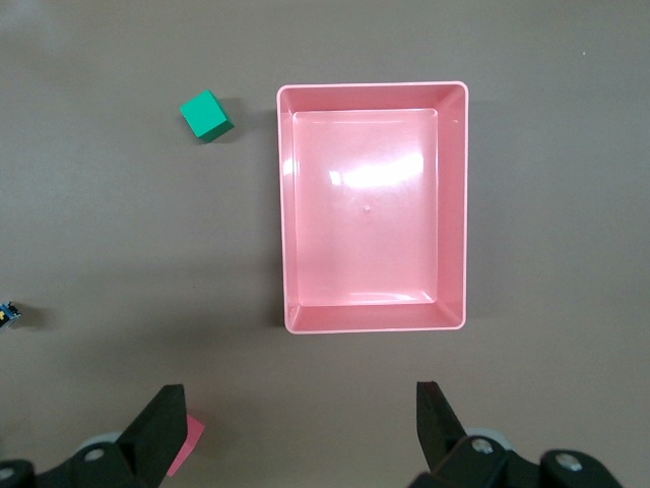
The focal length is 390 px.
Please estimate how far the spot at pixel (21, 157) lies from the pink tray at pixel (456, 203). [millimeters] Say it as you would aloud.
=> Six hundred fifty-two millimetres
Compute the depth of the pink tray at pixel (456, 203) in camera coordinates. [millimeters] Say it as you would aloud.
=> Five hundred thirty-eight millimetres
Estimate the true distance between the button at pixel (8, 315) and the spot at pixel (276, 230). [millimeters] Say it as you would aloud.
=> Four hundred thirty-six millimetres
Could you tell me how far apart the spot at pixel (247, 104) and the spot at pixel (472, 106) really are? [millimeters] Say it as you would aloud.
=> Three hundred thirty-seven millimetres
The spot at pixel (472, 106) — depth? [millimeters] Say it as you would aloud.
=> Five hundred eighty-four millimetres
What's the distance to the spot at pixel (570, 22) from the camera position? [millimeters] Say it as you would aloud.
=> Five hundred sixty-nine millimetres
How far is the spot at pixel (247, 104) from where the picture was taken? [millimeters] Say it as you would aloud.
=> Five hundred eighty-six millimetres
